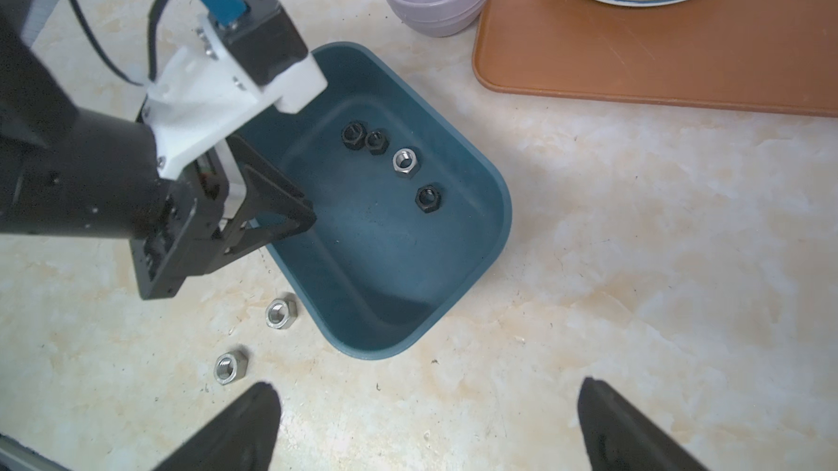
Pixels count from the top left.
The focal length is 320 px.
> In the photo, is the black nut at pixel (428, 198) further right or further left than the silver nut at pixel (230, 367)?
Right
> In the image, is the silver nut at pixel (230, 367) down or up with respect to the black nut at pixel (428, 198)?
Down
